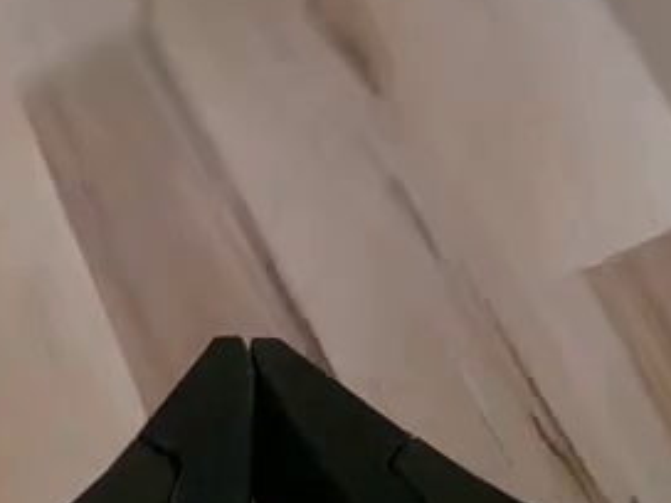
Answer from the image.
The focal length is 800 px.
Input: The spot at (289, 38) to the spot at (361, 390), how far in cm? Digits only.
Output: 8.7
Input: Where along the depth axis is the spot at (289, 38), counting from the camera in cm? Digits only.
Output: 19.9
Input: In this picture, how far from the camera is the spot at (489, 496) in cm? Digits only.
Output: 6.7
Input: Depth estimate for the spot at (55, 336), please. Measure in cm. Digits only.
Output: 19.7
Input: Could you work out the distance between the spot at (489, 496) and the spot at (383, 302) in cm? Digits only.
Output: 12.5
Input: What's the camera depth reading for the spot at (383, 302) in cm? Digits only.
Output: 19.2
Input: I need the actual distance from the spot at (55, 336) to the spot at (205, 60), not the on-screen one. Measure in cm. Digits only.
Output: 8.0
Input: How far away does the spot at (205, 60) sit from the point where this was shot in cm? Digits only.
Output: 20.1
